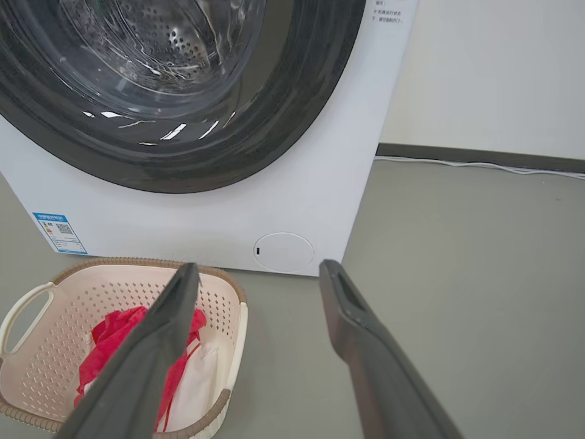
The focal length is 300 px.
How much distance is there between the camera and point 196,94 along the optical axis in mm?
376

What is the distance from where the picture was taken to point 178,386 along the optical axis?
0.395 meters

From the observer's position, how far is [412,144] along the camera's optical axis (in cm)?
90.3

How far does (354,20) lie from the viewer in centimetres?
29.5

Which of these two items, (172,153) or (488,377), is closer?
(172,153)

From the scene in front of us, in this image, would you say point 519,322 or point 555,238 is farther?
point 555,238

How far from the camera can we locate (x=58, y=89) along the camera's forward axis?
348 millimetres

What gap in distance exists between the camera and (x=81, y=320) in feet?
1.434

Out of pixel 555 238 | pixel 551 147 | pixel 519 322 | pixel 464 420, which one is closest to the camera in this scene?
pixel 464 420

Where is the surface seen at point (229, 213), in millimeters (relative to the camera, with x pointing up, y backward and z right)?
(8, -484, -103)

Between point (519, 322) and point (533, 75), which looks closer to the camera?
point (519, 322)

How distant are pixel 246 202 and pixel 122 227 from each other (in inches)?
9.86

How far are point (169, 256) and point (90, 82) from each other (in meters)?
0.333

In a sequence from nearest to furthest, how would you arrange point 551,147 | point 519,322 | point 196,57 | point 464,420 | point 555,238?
point 196,57 < point 464,420 < point 519,322 < point 555,238 < point 551,147

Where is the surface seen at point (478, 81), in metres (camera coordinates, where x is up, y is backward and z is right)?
(0.334, -0.772, 0.449)

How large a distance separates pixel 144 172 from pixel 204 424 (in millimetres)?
327

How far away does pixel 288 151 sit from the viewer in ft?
1.329

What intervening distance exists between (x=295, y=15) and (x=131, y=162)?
0.282 m

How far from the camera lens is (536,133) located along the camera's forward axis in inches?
33.98

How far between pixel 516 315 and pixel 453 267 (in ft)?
0.414

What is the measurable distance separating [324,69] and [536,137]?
83.0 cm

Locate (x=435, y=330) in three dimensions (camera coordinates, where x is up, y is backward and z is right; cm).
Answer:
(-19.2, -54.5, 24.4)

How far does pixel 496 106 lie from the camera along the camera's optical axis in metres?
0.815
